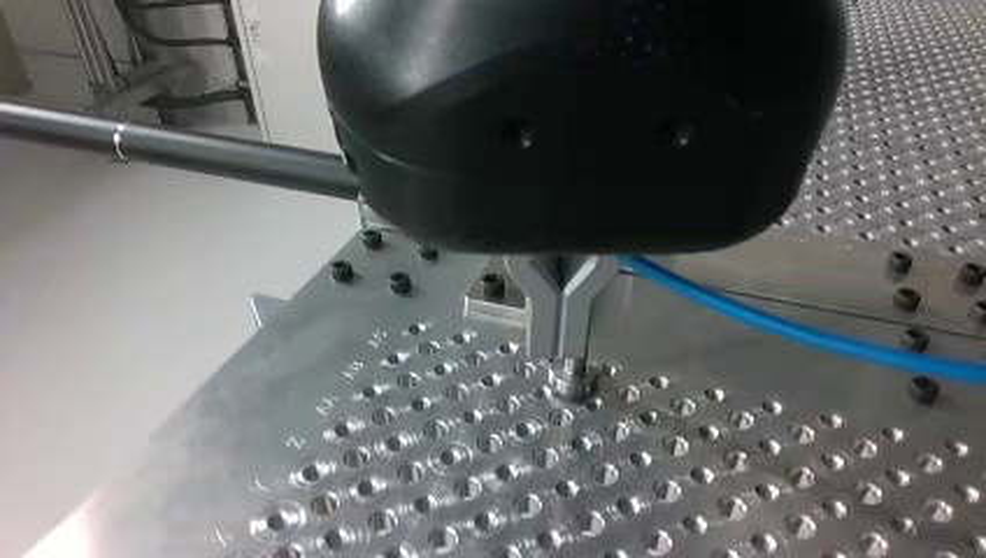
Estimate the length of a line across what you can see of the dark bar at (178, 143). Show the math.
Actual span: about 2.7 cm
Edges: (175, 166), (181, 130)
Span in the image = sqrt((181 - 175)^2 + (166 - 130)^2) = 36 px
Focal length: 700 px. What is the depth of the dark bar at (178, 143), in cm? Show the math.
Depth = focal length * actual span / span in the image = 700 * 2.7 / 36 = 52.5 cm
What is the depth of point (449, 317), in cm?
29.9
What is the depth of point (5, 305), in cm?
144.8
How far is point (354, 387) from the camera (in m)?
0.264
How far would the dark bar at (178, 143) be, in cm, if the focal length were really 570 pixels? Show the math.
Depth = focal length * actual span / span in the image = 570 * 2.7 / 36 = 42.8 cm
